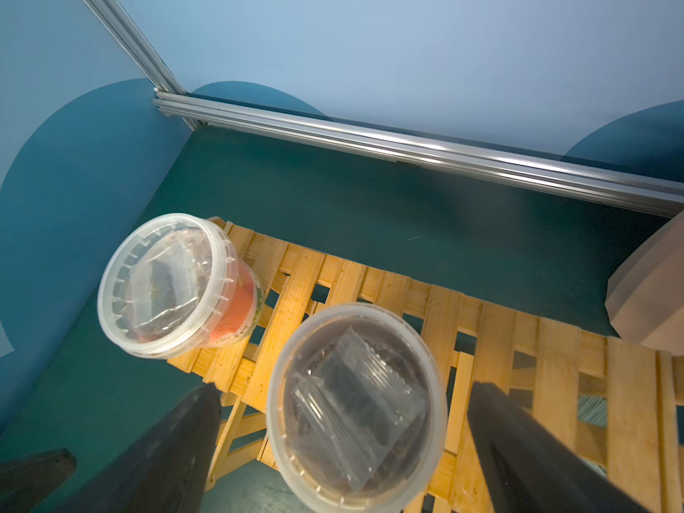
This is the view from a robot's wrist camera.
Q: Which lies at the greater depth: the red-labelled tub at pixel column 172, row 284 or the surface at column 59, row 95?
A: The surface at column 59, row 95.
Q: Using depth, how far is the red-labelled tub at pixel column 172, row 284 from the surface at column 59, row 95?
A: About 58.1 centimeters.
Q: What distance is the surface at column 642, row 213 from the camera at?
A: About 44.3 centimeters.
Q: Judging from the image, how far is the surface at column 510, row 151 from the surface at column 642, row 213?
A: About 22.0 centimeters.
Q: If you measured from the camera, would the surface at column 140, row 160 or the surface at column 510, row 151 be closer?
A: The surface at column 510, row 151.
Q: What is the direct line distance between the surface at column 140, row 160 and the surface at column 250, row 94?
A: About 28.8 centimeters.
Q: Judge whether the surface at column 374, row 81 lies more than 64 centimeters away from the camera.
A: No.
